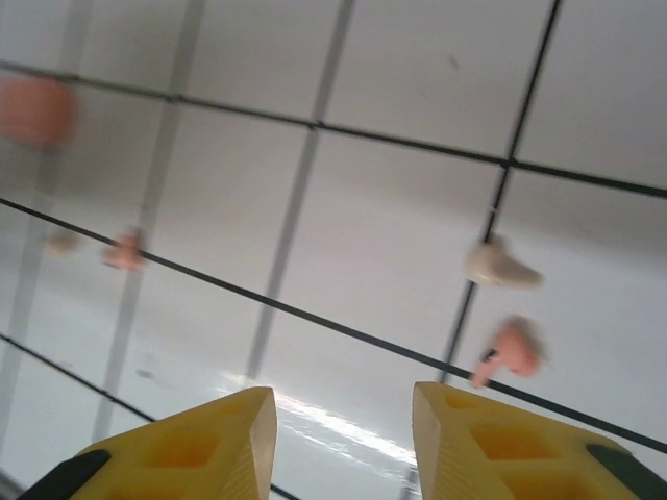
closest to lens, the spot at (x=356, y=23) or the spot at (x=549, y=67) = The spot at (x=549, y=67).
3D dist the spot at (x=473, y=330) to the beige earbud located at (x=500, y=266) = 0.033 m.
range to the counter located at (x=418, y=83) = 0.202 m.
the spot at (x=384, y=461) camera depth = 0.207 m.
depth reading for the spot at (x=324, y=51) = 0.219 m.
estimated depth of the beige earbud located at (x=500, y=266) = 0.188 m.
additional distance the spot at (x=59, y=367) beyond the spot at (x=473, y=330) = 0.099 m.
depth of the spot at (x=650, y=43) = 0.168 m.
